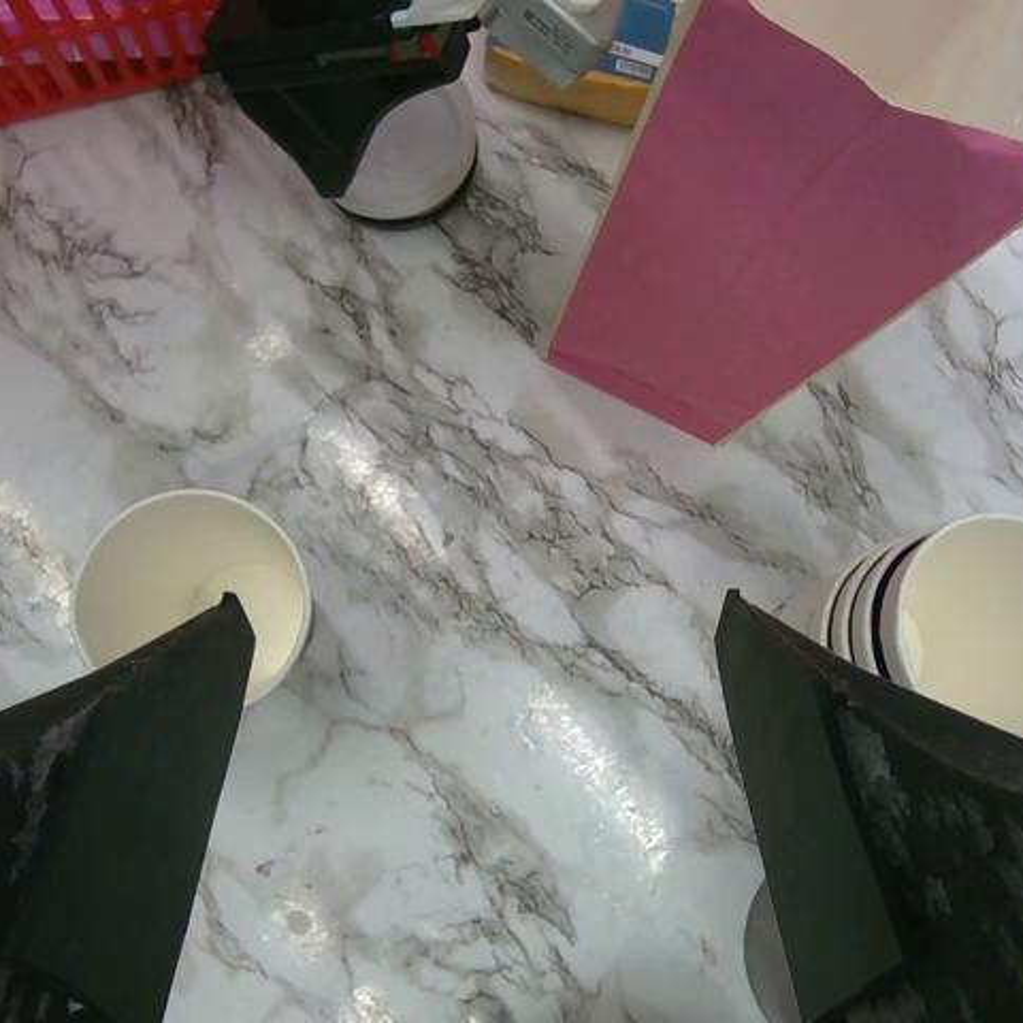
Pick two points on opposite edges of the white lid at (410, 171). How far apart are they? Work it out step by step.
Actual span ≈ 8.8 cm
Edge pixels: (383, 221), (460, 83)
Span in the image = √((460 - 383)² + (221 - 83)²) = 158 px
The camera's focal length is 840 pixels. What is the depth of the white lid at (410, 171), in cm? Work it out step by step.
Depth = focal length · actual span / span in the image = 840 · 8.8 / 158 = 46.8 cm
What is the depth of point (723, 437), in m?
0.444
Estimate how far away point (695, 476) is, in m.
0.459
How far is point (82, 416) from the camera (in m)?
0.435
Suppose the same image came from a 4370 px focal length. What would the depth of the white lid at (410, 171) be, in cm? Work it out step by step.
Depth = focal length · actual span / span in the image = 4370 · 8.8 / 158 = 243.4 cm
